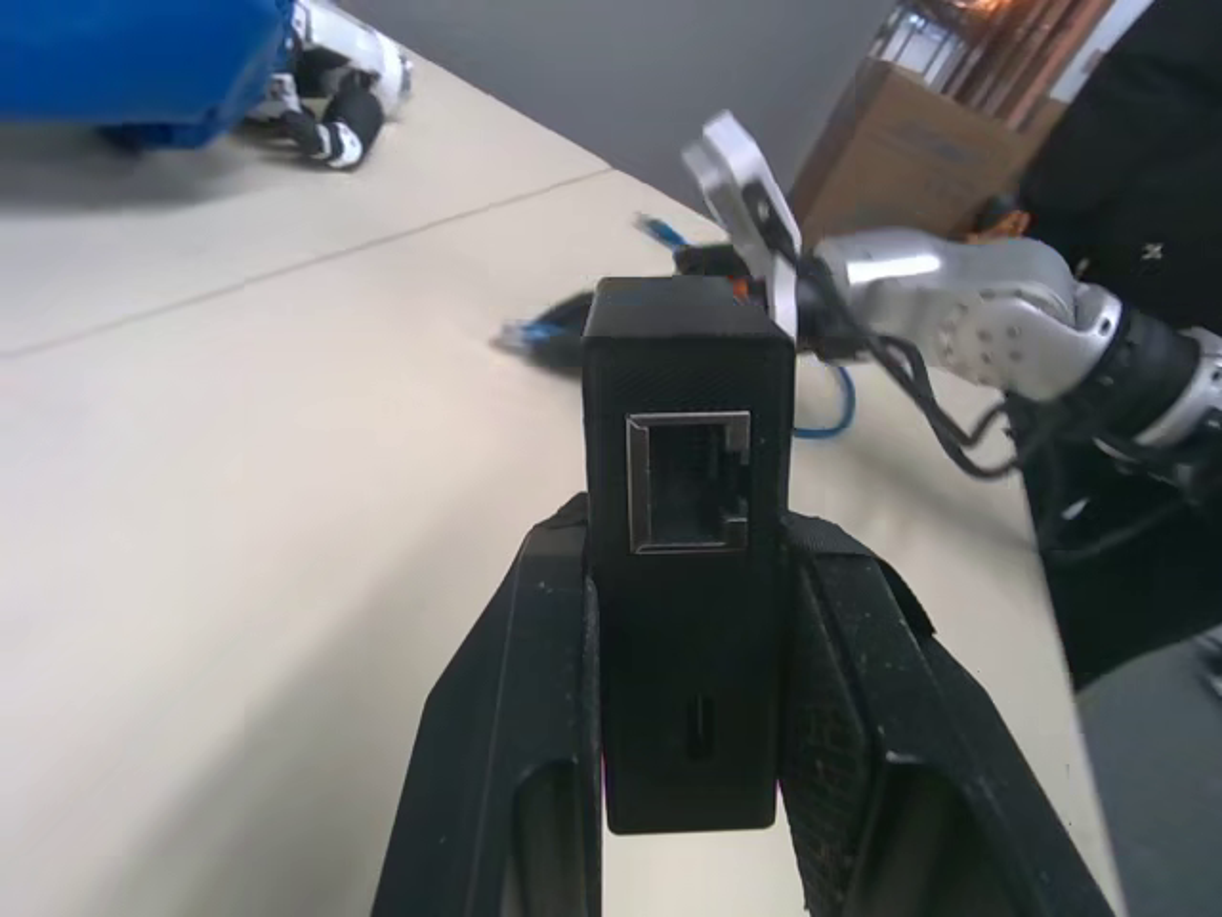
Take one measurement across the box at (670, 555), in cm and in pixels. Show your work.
Real span ~ 2.0 cm
Edge pixels: (583, 555), (783, 555)
Span in the image = 783 - 583 = 200 px
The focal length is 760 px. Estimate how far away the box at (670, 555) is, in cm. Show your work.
Depth = focal length * real span / span in the image = 760 * 2.0 / 200 = 7.6 cm
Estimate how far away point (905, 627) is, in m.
0.068
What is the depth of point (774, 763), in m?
0.080
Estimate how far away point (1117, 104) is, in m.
0.830
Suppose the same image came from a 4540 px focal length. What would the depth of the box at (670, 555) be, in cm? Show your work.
Depth = focal length * real span / span in the image = 4540 * 2.0 / 200 = 45.4 cm
